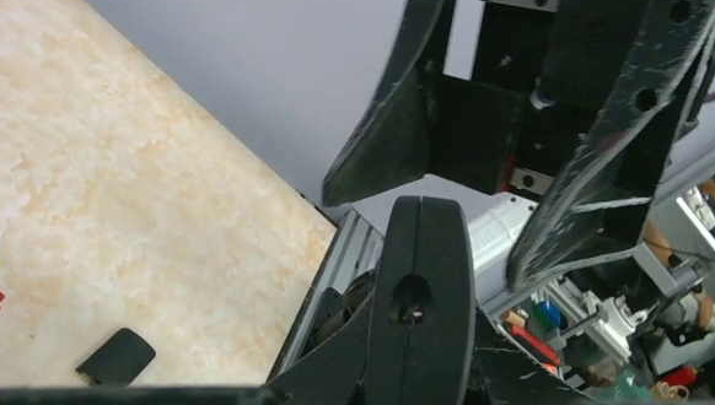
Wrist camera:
Has the surface at [36, 295] got more than 19 centimetres of space between it and the camera? Format: JSON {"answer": true}
Has the surface at [310, 84] got more than 100 centimetres of space between it and the camera? Format: JSON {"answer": false}
Has the surface at [135, 95] got more than 40 centimetres of space between it and the camera? Format: JSON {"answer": true}
Has the surface at [231, 84] got more than 40 centimetres of space between it and the camera? Format: JSON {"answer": true}
Has the surface at [30, 316] got more than 30 centimetres of space between it and the camera? Format: JSON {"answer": true}
Has the surface at [512, 390] got more than 4.8 centimetres of space between it and the camera? Format: JSON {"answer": true}
Please give distance of the surface at [310, 84] from the surface at [512, 390]. [centimetres] Format: JSON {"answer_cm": 76.8}
is the camera less than 30 centimetres away from the surface at [418, 12]
Format: JSON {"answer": true}
